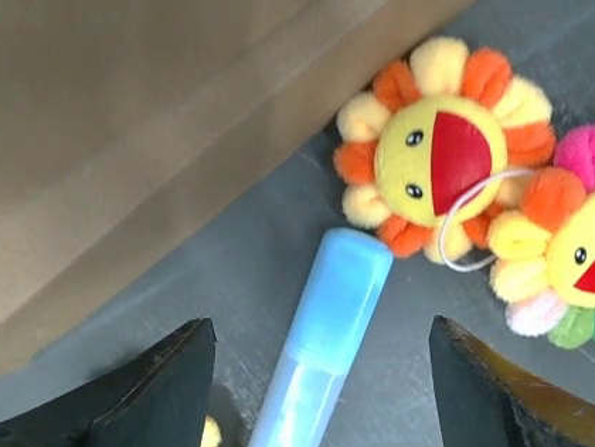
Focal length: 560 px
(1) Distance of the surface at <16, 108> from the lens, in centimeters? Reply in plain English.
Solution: The surface at <16, 108> lies at roughly 9.0cm from the camera.
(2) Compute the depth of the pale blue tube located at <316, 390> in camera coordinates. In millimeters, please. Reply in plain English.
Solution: Relative to the camera, the pale blue tube located at <316, 390> sits at a depth of 181mm.
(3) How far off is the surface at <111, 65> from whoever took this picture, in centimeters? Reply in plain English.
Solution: Measured from the camera, the surface at <111, 65> is 9.4cm away.
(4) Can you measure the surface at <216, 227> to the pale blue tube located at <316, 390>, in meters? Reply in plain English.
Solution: In the real scene, the surface at <216, 227> and the pale blue tube located at <316, 390> are separated by 0.065m, point to point.
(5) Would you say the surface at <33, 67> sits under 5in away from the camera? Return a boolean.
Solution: true
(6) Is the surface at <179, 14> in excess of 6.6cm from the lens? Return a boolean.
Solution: true
